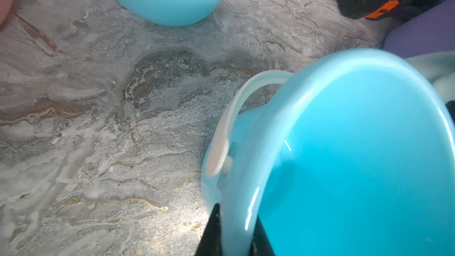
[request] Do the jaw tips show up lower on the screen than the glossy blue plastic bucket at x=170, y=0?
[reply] Yes
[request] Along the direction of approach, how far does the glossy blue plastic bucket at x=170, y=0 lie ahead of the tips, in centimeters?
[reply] Approx. 13.9 centimeters
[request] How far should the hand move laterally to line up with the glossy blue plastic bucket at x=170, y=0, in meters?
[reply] Left 0.066 meters
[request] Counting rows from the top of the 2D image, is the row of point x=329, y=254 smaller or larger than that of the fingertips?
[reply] Larger
